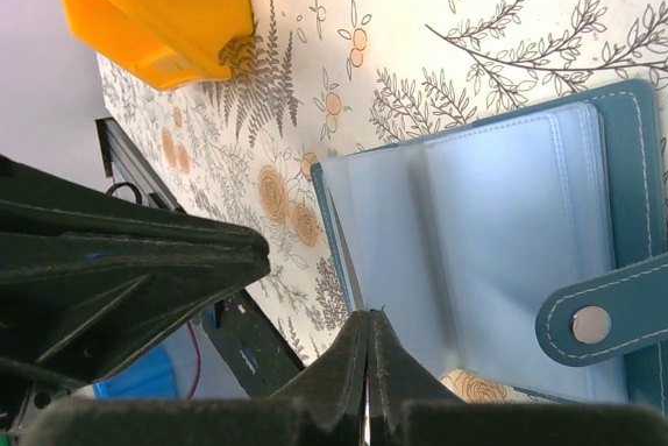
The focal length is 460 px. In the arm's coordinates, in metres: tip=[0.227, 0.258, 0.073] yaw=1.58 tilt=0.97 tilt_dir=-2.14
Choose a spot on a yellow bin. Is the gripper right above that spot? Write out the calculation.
Yellow bin: at (164, 27)
Going straight down, the gripper lands at: (459, 283)
Error right in the picture: about -0.166 m
Error up in the picture: about 0.096 m
Picture right, in the arm's axes = (cos(yaw), sin(yaw)) = (cos(1.58), sin(1.58)) = (-0.009, 1.000)
Picture up, in the arm's axes = (-sin(yaw), cos(yaw)) = (-1.000, -0.009)
Move = error right * picture right + error up * picture up = -0.166 * (-0.009, 1.000) + 0.096 * (-1.000, -0.009) = (-0.095, -0.167) m
Target = tip + move = (0.227, 0.258) + (-0.095, -0.167) = (0.132, 0.091) m
Distance to move = sqrt((-0.095)^2 + (-0.167)^2) = 0.192 m
Lined up (within 0.02 m)? 0.192 >= 0.02, so no
